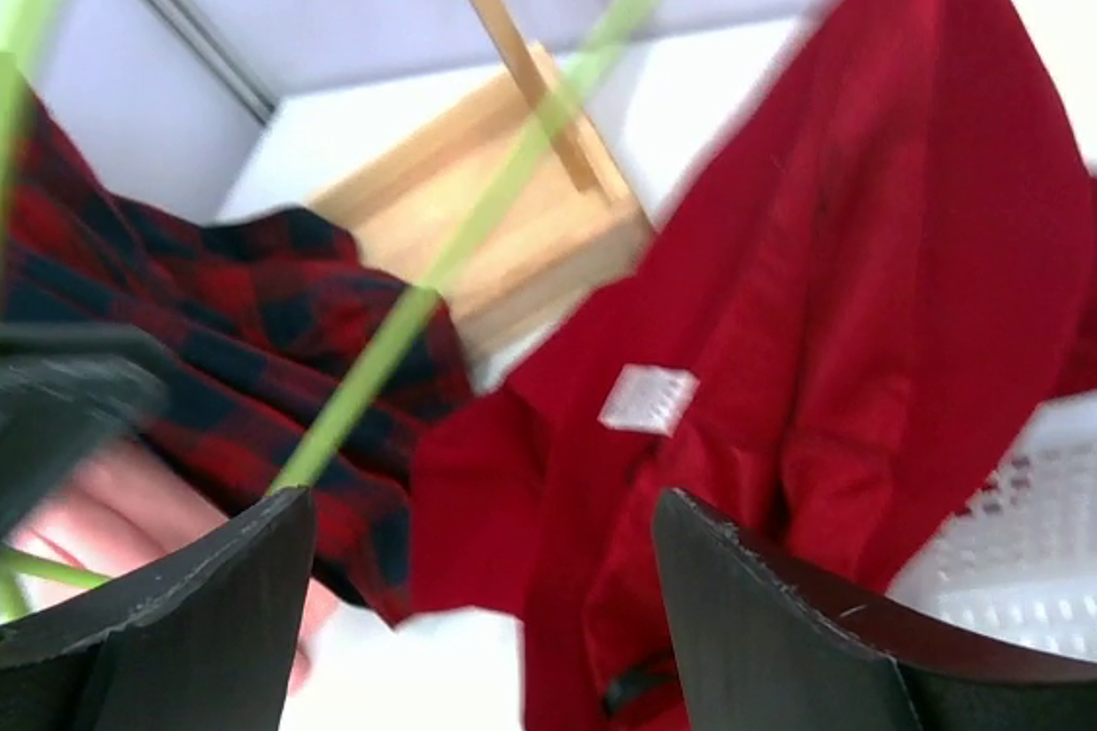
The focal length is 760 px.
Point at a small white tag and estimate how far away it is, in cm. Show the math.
Location: (648, 397)
Opposite edges: (609, 396), (685, 404)
Apparent size = √((685 - 609)² + (404 - 396)²) = 76 px
Real size ≈ 3.2 cm
Distance = focal length · real size / apparent size = 760 · 3.2 / 76 = 32.0 cm
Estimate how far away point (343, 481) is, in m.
0.457
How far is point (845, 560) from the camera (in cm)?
28.7
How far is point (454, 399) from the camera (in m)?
0.536
